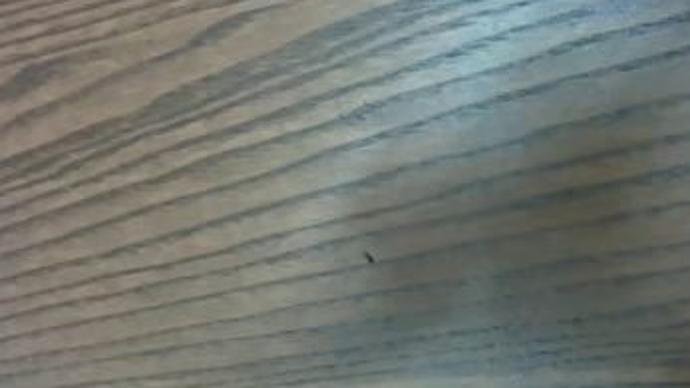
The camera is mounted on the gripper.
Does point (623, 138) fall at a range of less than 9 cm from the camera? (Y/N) N
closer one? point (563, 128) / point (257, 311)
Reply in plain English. Looks like point (563, 128).
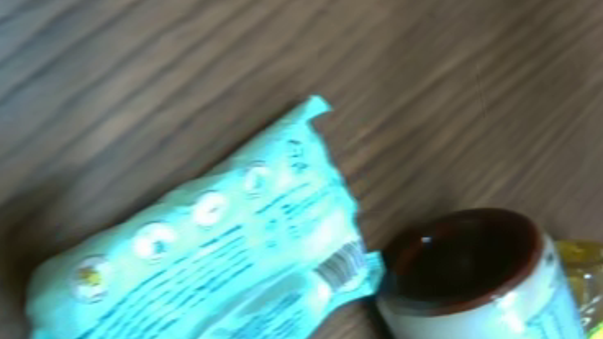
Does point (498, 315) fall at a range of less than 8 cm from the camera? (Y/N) N
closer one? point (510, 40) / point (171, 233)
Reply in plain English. Looks like point (171, 233).
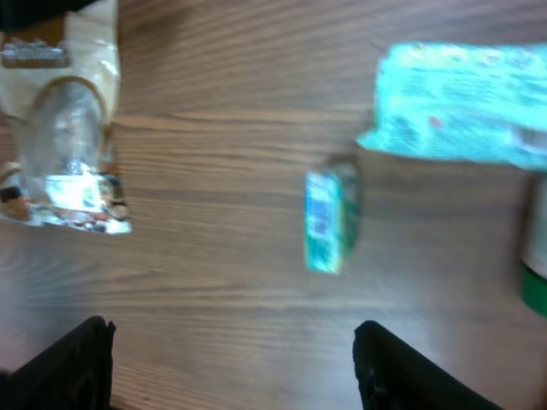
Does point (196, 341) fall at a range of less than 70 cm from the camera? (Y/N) Y
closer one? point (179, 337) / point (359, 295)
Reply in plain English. Looks like point (359, 295).
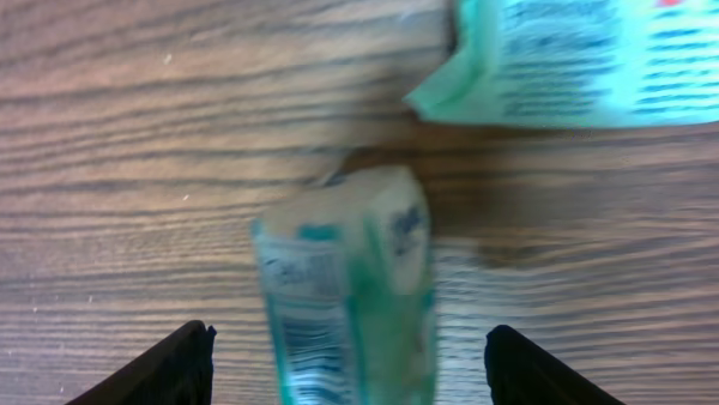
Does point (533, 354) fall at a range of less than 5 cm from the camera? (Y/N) N
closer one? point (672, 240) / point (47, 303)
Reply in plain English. Looks like point (672, 240).
